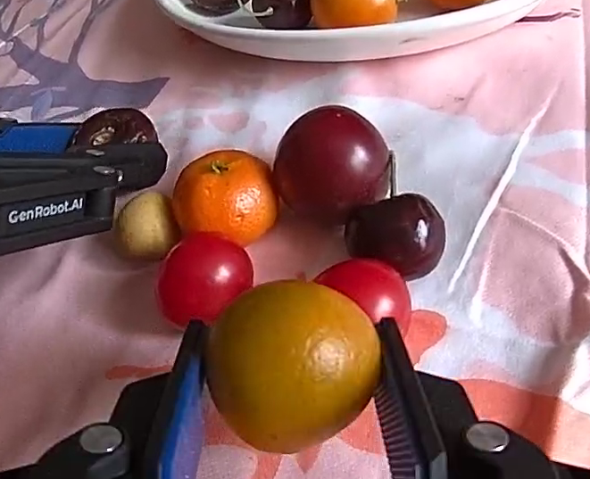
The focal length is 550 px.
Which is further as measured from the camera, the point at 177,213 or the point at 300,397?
the point at 177,213

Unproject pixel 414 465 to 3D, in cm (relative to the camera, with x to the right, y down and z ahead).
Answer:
(1.8, 3.4, 7.7)

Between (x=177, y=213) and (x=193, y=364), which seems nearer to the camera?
(x=193, y=364)

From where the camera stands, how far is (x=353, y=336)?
4.08 inches

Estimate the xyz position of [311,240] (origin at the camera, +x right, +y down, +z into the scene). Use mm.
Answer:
(6, 0, 192)

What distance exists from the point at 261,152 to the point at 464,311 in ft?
0.35

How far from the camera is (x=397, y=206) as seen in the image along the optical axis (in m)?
0.16

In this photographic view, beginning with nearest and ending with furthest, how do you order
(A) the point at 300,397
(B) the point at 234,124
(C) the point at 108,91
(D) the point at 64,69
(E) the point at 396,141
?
1. (A) the point at 300,397
2. (E) the point at 396,141
3. (B) the point at 234,124
4. (C) the point at 108,91
5. (D) the point at 64,69

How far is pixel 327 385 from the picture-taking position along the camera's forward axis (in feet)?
0.33

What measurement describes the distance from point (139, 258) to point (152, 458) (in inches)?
5.09

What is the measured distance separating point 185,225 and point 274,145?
0.06m

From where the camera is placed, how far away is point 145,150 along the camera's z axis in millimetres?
219

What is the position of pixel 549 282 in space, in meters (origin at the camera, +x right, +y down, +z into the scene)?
(0.079, 0.014, 0.158)

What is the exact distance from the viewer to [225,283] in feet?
0.54

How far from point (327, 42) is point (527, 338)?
0.14 m

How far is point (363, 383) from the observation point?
104 millimetres

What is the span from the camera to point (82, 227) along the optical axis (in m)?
0.15

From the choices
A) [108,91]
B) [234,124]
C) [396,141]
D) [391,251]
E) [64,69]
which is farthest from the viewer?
[64,69]

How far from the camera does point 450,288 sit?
0.547ft

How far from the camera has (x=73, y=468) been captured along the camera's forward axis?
7.2 centimetres

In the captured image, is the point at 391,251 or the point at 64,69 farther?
the point at 64,69

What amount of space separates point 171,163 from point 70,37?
0.19 metres

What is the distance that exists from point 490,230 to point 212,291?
0.302ft
